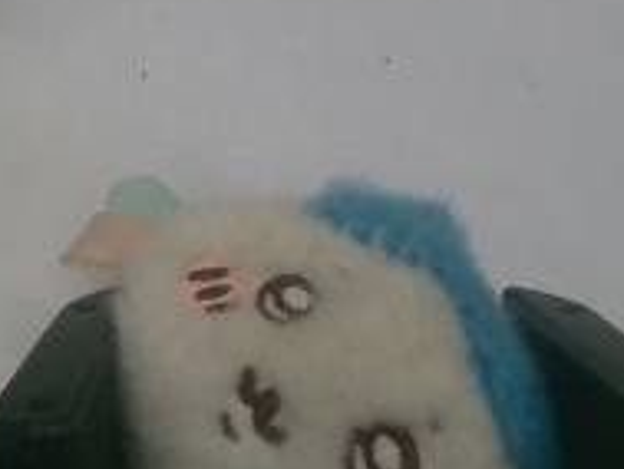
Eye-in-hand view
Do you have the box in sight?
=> No
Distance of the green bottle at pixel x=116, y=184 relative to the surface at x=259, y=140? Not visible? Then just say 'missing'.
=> missing
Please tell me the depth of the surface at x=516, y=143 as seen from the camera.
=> About 162 millimetres
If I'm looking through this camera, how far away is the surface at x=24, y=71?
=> About 157 millimetres
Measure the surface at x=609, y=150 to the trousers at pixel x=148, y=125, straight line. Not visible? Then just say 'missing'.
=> missing
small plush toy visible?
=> Yes
